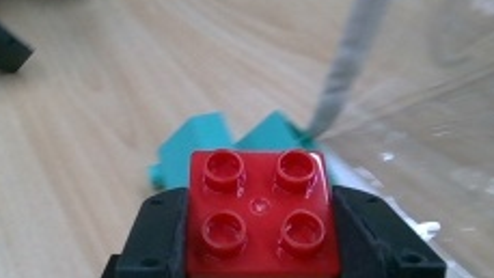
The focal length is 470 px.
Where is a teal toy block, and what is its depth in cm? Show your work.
Position in the image: (203, 134)
Opposite edges: (153, 182), (223, 121)
Size in the image = sqrt((223 - 153)^2 + (182 - 121)^2) = 93 px
Real size: about 3.9 cm
Distance = focal length * real size / size in the image = 470 * 3.9 / 93 = 19.7 cm
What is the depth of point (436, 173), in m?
0.219
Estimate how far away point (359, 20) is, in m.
0.169
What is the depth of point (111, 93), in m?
0.251
